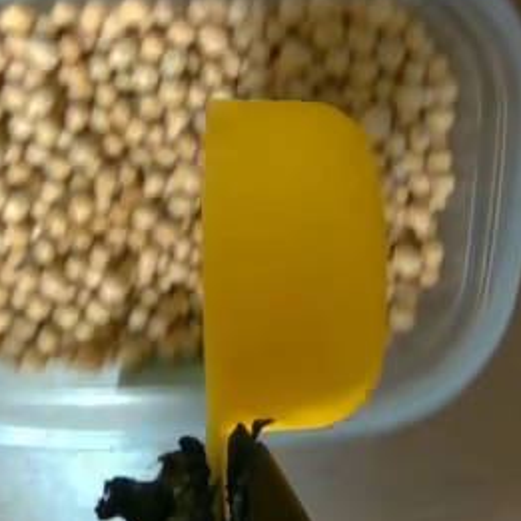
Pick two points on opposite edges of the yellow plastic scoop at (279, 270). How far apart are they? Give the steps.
Physical size ≈ 3.2 cm
Endpoints: (202, 270), (386, 270)
Size in pixels = 386 - 202 = 184 px
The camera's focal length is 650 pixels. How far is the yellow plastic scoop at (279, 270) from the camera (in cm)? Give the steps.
Depth = focal length × physical size / size in pixels = 650 × 3.2 / 184 = 11.3 cm
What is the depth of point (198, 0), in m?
0.15
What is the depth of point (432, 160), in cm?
16.1
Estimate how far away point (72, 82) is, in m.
0.16
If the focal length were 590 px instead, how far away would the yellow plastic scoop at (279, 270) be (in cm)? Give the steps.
Depth = focal length × physical size / size in pixels = 590 × 3.2 / 184 = 10.3 cm
